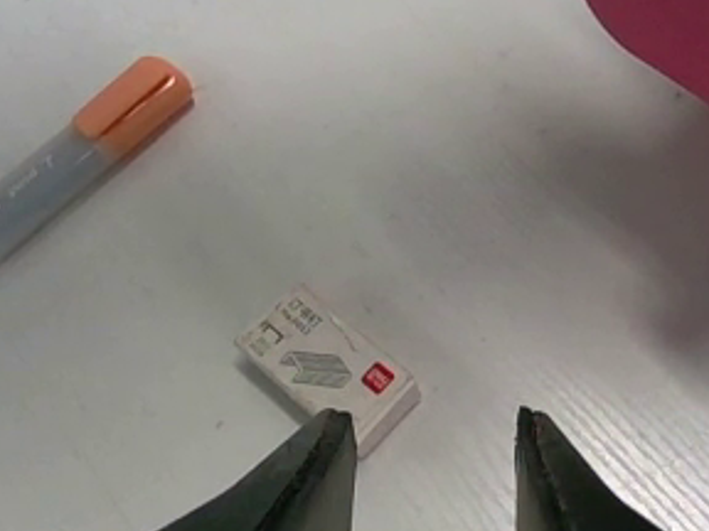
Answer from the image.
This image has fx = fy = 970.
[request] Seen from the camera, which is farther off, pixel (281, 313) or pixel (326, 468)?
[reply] pixel (281, 313)
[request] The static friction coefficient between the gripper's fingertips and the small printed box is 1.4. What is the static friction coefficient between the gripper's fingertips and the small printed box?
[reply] The static friction coefficient is 1.4.
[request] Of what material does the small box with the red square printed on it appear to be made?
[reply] Thin cardboard or paperboard
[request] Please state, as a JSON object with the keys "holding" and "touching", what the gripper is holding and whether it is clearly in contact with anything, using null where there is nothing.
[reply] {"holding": null, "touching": null}
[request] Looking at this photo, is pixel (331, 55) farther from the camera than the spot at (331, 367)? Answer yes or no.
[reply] yes
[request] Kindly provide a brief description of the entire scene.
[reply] A small, pale box printed with a picture of staples and a red square lies on a light-coloured surface, near two dark gripper fingers. A marker or pen with an orange cap and a greyish barrel lies at the upper left, partly out of view. Part of a dark pink or red object is visible in the upper right corner, and a soft shadow falls across the right side of the surface.
